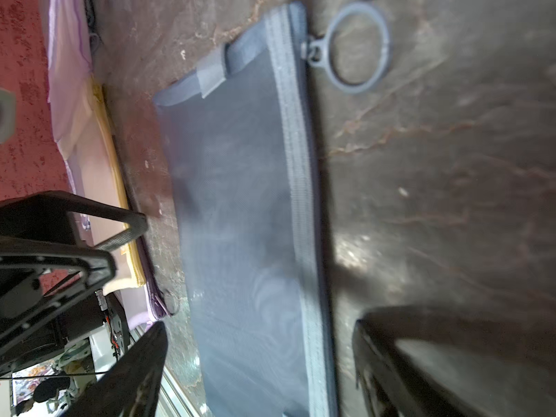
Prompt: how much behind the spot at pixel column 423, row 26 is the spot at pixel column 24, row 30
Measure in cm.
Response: It's 37.1 centimetres farther away.

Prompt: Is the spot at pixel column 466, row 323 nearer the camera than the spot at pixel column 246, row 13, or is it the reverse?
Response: The spot at pixel column 466, row 323, by the look of it.

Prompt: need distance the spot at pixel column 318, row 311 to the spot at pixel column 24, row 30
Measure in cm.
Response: Just about 76.4 centimetres.

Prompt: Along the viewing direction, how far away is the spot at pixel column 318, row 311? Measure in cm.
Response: The camera is 10.9 centimetres from the spot at pixel column 318, row 311.

